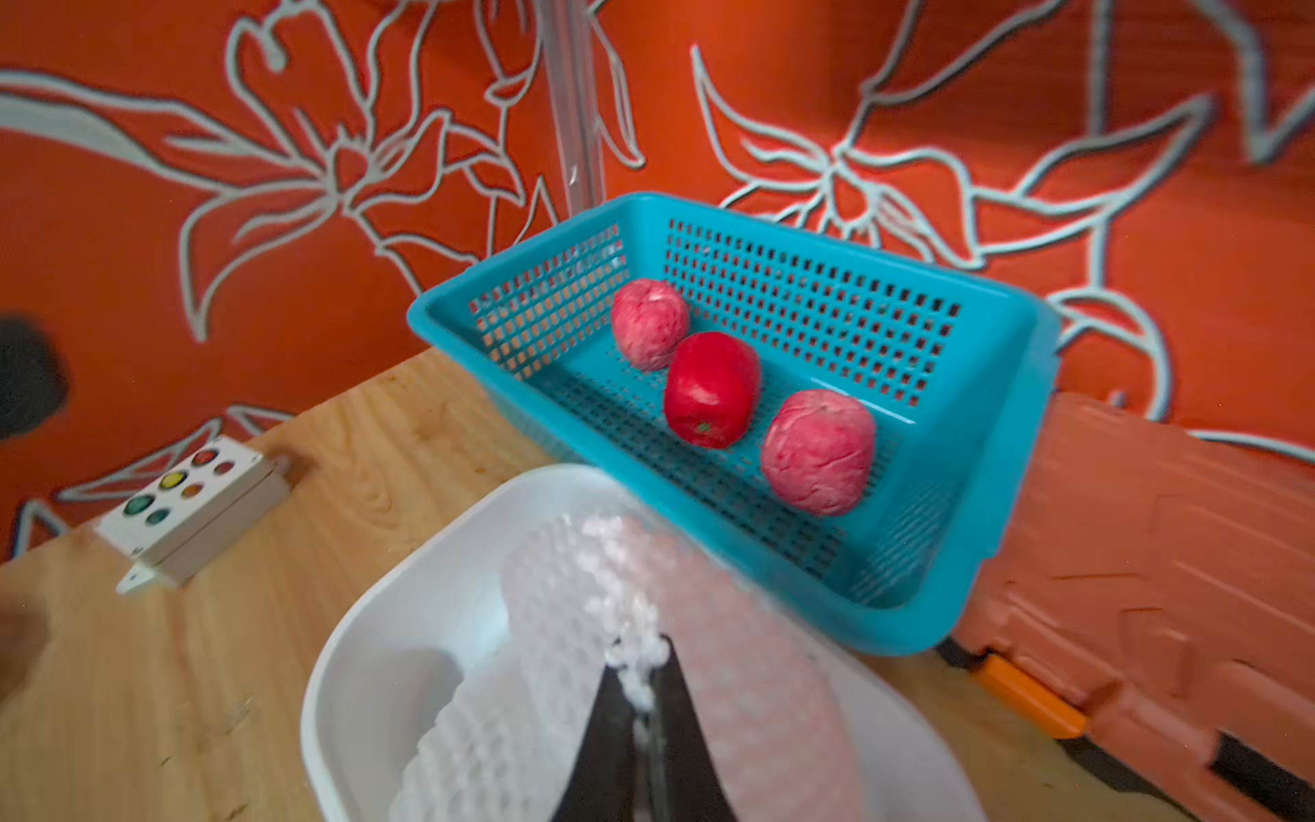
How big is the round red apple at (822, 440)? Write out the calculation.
True span ≈ 7.2 cm
Edges: (800, 508), (838, 392)
Span in pixels = √((838 - 800)² + (508 - 392)²) = 122 px
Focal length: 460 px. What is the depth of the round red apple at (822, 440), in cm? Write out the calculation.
Distance from the camera = focal length · true span / span in pixels = 460 · 7.2 / 122 = 27.1 cm
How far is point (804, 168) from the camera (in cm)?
38.2
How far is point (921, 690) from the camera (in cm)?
23.3
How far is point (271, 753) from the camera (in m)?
0.231
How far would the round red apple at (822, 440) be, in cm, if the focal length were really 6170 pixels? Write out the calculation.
Distance from the camera = focal length · true span / span in pixels = 6170 · 7.2 / 122 = 364.1 cm
